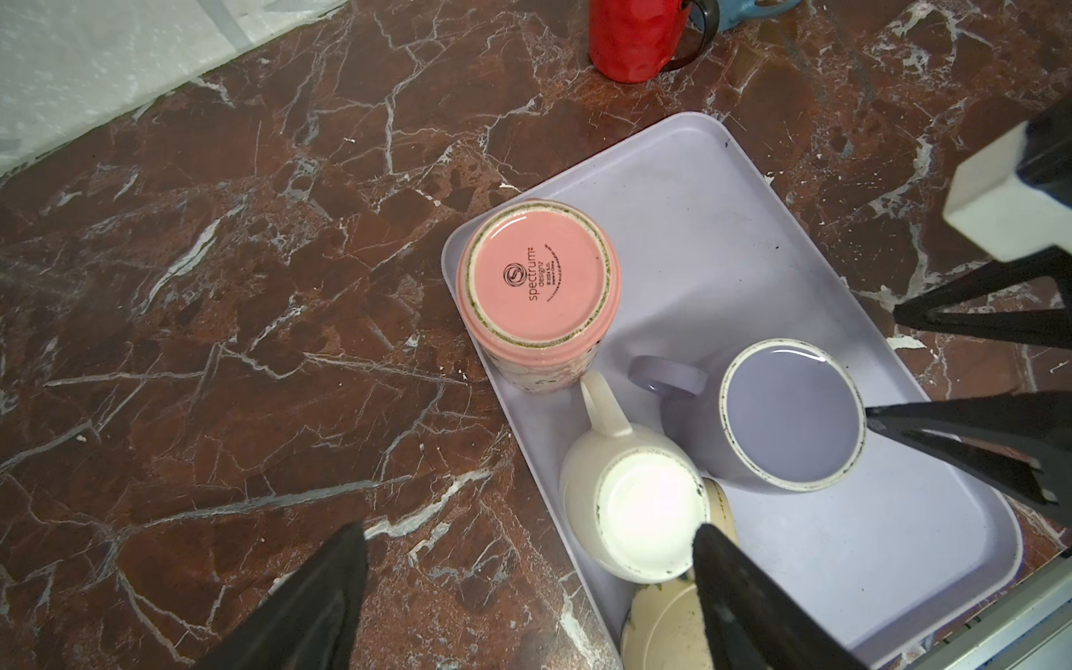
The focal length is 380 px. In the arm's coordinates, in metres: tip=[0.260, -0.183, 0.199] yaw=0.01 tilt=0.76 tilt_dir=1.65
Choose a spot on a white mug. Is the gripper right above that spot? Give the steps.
White mug: pixel (634, 494)
Spot straight below the gripper: (545, 489)
Gap right in the picture ~ 0.043 m
Gap up in the picture ~ 0.005 m
Picture right, in the arm's axes = (cos(yaw), sin(yaw)) = (cos(0.01), sin(0.01)) = (1.000, 0.010)
Picture up, in the arm's axes = (-sin(yaw), cos(yaw)) = (-0.010, 1.000)
Move = gap right * picture right + gap up * picture up = 0.043 * (1.000, 0.010) + 0.005 * (-0.010, 1.000) = (0.043, 0.005) m
New position = tip + move = (0.260, -0.183) + (0.043, 0.005) = (0.303, -0.178) m
Distance to move = sqrt(0.043**2 + 0.005**2) = 0.043 m
Lined up (within 0.02 m)? 0.043 >= 0.02, so no
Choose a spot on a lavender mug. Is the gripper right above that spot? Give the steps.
Lavender mug: pixel (765, 408)
Spot straight below the gripper: (545, 489)
Gap right in the picture ~ 0.119 m
Gap up in the picture ~ 0.043 m
Picture right, in the arm's axes = (cos(yaw), sin(yaw)) = (cos(0.01), sin(0.01)) = (1.000, 0.010)
Picture up, in the arm's axes = (-sin(yaw), cos(yaw)) = (-0.010, 1.000)
Move = gap right * picture right + gap up * picture up = 0.119 * (1.000, 0.010) + 0.043 * (-0.010, 1.000) = (0.119, 0.044) m
New position = tip + move = (0.260, -0.183) + (0.119, 0.044) = (0.379, -0.139) m
Distance to move = sqrt(0.119**2 + 0.044**2) = 0.127 m
Lined up (within 0.02 m)? 0.127 >= 0.02, so no
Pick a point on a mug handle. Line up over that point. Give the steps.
Mug handle: pixel (660, 375)
Spot straight below the gripper: (545, 489)
Gap right in the picture ~ 0.074 m
Gap up in the picture ~ 0.066 m
Picture right, in the arm's axes = (cos(yaw), sin(yaw)) = (cos(0.01), sin(0.01)) = (1.000, 0.010)
Picture up, in the arm's axes = (-sin(yaw), cos(yaw)) = (-0.010, 1.000)
Move = gap right * picture right + gap up * picture up = 0.074 * (1.000, 0.010) + 0.066 * (-0.010, 1.000) = (0.073, 0.067) m
New position = tip + move = (0.260, -0.183) + (0.073, 0.067) = (0.333, -0.116) m
Distance to move = sqrt(0.073**2 + 0.067**2) = 0.099 m
Lined up to begin with (within 0.02 m)? 0.099 >= 0.02, so no
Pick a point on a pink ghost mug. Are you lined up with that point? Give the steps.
Pink ghost mug: pixel (537, 268)
Spot straight below the gripper: (545, 489)
Gap right in the picture ~ -0.001 m
Gap up in the picture ~ 0.108 m
Picture right, in the arm's axes = (cos(yaw), sin(yaw)) = (cos(0.01), sin(0.01)) = (1.000, 0.010)
Picture up, in the arm's axes = (-sin(yaw), cos(yaw)) = (-0.010, 1.000)
Move = gap right * picture right + gap up * picture up = -0.001 * (1.000, 0.010) + 0.108 * (-0.010, 1.000) = (-0.002, 0.108) m
New position = tip + move = (0.260, -0.183) + (-0.002, 0.108) = (0.258, -0.075) m
Distance to move = sqrt((-0.002)**2 + 0.108**2) = 0.108 m
Lined up (within 0.02 m)? 0.108 >= 0.02, so no
